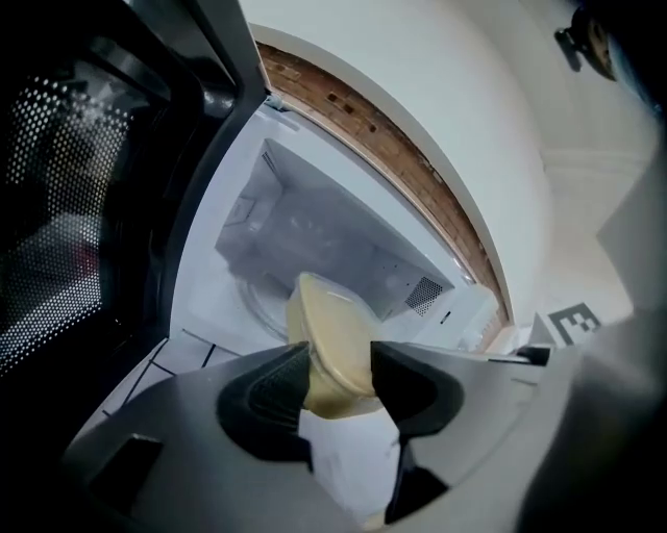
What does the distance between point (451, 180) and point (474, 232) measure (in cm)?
45.3

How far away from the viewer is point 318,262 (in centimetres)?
41.8

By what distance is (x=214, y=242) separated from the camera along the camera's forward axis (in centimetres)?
12.2

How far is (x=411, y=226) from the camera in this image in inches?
5.67

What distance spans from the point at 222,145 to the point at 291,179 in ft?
0.53

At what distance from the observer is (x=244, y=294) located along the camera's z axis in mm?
197

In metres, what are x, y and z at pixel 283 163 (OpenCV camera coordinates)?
(-0.050, -0.099, 0.133)

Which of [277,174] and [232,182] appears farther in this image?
[277,174]

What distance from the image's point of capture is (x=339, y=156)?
0.360ft

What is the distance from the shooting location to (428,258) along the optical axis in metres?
0.16

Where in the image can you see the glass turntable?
[260, 301]

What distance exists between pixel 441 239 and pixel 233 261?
0.991ft

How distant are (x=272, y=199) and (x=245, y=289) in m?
0.21

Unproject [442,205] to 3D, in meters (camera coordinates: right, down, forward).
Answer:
(0.525, -0.300, 0.661)

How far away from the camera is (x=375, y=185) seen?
124mm

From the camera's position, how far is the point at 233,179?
100 mm

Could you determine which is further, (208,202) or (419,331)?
(419,331)

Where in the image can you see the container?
(330, 337)

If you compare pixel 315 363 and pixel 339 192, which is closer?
pixel 315 363
